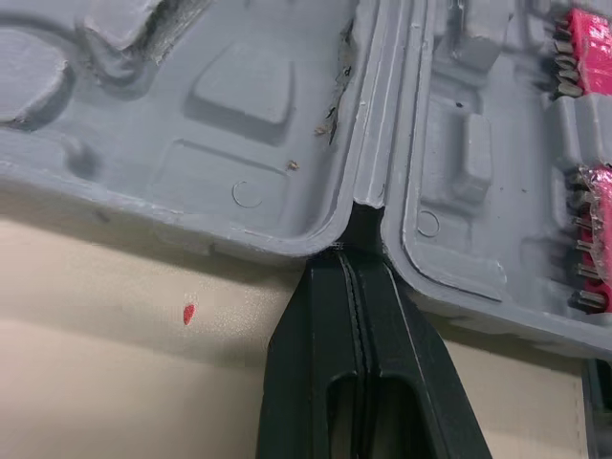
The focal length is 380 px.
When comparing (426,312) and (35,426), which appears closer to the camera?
(35,426)

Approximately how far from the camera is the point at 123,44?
98mm

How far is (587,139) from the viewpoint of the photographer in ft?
0.385

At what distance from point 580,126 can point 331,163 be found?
8.8 cm

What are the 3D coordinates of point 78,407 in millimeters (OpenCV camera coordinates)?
(-47, 37, 76)

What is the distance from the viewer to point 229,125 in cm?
10.2

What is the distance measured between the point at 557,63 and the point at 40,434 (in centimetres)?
19.0

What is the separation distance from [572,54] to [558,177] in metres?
0.055

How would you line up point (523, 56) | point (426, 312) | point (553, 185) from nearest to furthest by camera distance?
1. point (426, 312)
2. point (553, 185)
3. point (523, 56)

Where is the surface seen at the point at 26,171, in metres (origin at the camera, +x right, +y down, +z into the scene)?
(-0.056, -0.011, 0.074)

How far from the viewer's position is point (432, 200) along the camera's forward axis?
109mm

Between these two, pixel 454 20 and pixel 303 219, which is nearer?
pixel 303 219

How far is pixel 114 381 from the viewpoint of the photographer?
0.079 m

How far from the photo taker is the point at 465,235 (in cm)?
10.8

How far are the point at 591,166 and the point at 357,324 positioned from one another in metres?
0.100

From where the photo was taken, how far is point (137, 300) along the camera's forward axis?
86 mm

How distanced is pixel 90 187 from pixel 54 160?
1.2 centimetres

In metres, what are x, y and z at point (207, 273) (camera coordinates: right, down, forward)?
(-0.025, 0.011, 0.092)

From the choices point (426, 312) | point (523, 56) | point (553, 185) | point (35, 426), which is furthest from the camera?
point (523, 56)

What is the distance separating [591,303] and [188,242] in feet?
0.345

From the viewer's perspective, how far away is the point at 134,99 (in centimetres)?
9.8

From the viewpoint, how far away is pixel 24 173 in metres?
0.073

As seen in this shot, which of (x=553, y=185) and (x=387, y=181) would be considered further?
(x=553, y=185)
